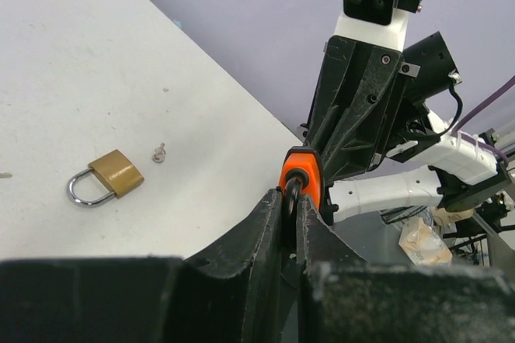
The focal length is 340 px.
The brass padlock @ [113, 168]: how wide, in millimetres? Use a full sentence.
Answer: The brass padlock @ [113, 168] is roughly 61 mm across.
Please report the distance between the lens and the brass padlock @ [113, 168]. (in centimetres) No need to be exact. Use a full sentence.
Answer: The camera sees the brass padlock @ [113, 168] at a depth of 52 cm.
